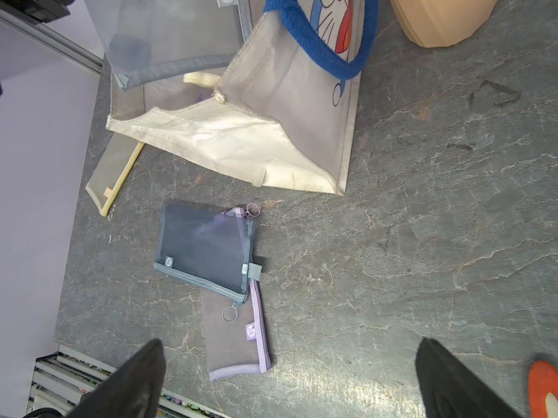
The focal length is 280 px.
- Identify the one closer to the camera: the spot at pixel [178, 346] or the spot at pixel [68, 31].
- the spot at pixel [178, 346]
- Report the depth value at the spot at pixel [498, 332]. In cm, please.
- 27.4 centimetres
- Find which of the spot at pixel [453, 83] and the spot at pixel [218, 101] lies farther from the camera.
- the spot at pixel [453, 83]
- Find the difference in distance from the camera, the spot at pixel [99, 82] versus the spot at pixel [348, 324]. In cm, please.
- 40.8 centimetres
